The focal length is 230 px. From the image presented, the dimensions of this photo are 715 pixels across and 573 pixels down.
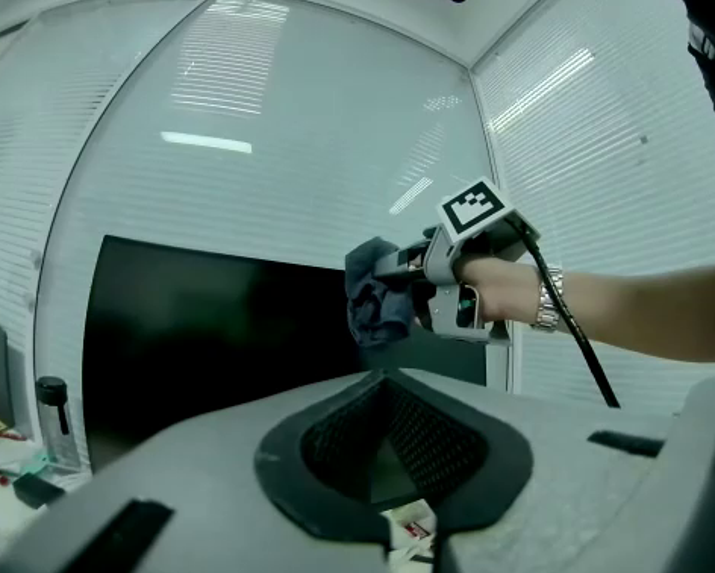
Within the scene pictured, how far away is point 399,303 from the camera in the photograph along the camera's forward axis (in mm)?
279

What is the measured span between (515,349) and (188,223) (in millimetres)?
967

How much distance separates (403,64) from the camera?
0.719m

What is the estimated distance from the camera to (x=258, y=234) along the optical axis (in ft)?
1.559

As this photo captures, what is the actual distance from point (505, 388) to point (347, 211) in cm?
73.1

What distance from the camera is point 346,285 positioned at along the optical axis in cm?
32.4

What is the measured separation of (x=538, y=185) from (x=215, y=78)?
1093mm

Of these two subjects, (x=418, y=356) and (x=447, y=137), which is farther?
(x=447, y=137)

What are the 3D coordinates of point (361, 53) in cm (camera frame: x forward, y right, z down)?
(64.9, -0.6, -93.3)

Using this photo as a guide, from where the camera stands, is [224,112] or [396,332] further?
[224,112]

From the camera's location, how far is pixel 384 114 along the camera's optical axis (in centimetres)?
63.3

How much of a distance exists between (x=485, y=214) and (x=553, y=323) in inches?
4.45

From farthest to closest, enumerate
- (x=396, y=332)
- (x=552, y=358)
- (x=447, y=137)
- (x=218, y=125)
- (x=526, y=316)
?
1. (x=447, y=137)
2. (x=552, y=358)
3. (x=218, y=125)
4. (x=396, y=332)
5. (x=526, y=316)

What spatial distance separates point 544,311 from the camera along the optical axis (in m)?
0.158

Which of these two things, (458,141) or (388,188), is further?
(458,141)

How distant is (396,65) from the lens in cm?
70.0

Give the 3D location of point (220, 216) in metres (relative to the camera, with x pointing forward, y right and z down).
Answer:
(0.451, -0.304, -0.147)

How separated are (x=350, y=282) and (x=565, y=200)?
0.705 meters

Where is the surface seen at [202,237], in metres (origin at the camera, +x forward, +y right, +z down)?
(0.435, -0.332, -0.097)

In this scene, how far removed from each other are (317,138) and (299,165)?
0.110m

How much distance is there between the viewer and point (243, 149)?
1.574 feet

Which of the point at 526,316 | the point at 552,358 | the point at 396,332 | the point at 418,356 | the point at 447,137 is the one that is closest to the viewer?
the point at 526,316

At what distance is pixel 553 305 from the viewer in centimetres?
15.1
